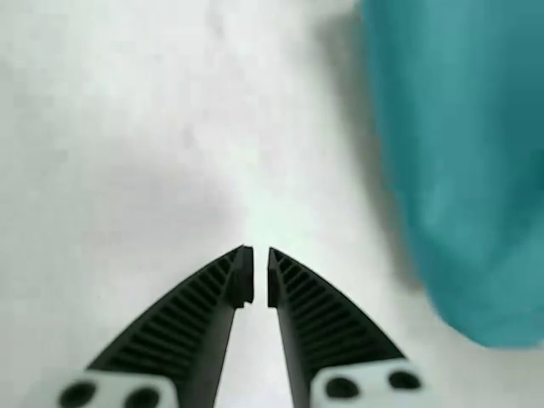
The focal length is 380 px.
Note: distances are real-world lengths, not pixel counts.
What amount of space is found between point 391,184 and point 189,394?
98 millimetres

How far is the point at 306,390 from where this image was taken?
7.7cm

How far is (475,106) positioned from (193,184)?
0.335 feet

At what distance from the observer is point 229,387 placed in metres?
0.164

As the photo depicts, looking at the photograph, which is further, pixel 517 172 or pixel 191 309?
pixel 517 172

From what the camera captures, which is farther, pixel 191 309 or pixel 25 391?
pixel 25 391

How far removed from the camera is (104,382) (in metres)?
0.072

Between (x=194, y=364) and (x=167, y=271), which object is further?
(x=167, y=271)

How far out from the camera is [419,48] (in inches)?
4.71

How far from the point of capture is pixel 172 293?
0.339 feet

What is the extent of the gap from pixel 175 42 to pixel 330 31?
0.176 feet

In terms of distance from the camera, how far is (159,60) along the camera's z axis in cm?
13.7

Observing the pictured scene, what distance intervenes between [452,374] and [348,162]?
0.097m

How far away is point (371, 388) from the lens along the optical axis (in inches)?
2.85

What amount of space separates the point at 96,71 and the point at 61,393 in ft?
0.362

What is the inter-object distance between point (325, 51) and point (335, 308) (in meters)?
0.086

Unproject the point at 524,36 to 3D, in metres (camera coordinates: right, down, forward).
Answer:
(0.082, -0.054, 0.124)

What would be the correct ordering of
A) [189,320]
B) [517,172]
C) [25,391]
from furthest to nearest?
1. [25,391]
2. [517,172]
3. [189,320]

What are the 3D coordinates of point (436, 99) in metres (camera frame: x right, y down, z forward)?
(0.053, -0.034, 0.124)

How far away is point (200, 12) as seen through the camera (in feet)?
0.433

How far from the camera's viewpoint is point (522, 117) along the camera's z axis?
5.10 inches

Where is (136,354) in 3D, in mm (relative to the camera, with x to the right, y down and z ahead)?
(-29, 33, 84)

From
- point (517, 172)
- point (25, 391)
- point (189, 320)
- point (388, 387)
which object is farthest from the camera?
point (25, 391)
